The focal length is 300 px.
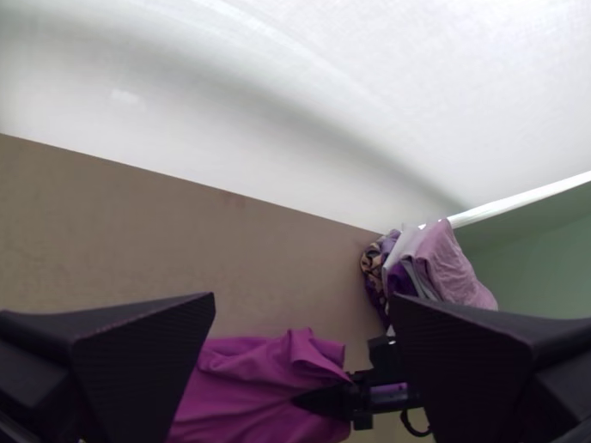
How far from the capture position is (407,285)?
529mm

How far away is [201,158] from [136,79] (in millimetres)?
167

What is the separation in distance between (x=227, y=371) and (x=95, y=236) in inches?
8.96

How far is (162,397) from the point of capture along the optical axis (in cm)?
6.8

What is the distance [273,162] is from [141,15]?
1.126 feet

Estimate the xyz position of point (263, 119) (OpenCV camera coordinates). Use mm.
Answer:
(-50, -156, 434)

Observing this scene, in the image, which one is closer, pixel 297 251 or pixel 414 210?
pixel 297 251

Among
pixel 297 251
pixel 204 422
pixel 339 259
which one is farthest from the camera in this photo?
pixel 339 259

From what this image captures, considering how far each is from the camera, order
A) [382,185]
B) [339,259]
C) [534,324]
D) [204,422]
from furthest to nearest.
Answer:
[382,185]
[339,259]
[204,422]
[534,324]

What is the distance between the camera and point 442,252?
0.516 m

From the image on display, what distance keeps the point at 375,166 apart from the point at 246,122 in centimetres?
30.5

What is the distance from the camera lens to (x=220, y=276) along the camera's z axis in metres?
0.399

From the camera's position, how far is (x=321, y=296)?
518 mm

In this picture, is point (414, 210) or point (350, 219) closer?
point (350, 219)

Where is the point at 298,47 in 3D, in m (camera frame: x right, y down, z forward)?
(0.003, -0.206, 0.308)

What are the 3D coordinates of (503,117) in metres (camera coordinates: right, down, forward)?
(0.388, -0.197, 0.428)

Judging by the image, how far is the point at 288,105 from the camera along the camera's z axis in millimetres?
410

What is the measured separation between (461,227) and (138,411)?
1.193 metres

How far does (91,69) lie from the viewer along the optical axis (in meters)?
0.270

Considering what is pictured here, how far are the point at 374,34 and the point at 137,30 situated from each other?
0.887ft

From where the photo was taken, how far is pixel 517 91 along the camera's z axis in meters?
0.356

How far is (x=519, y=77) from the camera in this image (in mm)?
325

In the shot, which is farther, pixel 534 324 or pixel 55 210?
pixel 55 210
